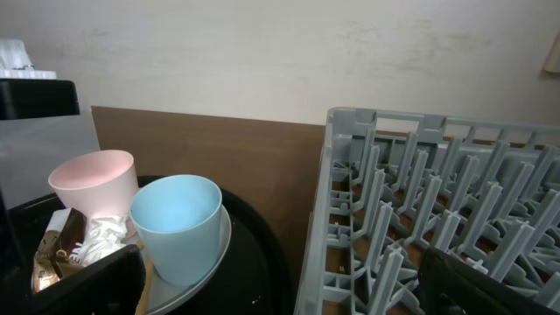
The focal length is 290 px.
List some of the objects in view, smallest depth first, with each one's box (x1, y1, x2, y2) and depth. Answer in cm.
1. brown snack wrapper: [32, 208, 87, 294], 23.0 cm
2. white plate: [127, 206, 231, 315], 25.0 cm
3. pink cup: [48, 150, 139, 220], 26.2 cm
4. black round tray: [9, 189, 293, 314], 27.9 cm
5. light blue cup: [130, 175, 222, 286], 28.1 cm
6. crumpled white wrapper: [80, 216, 127, 266], 28.4 cm
7. gray plastic dish rack: [295, 108, 560, 315], 40.5 cm

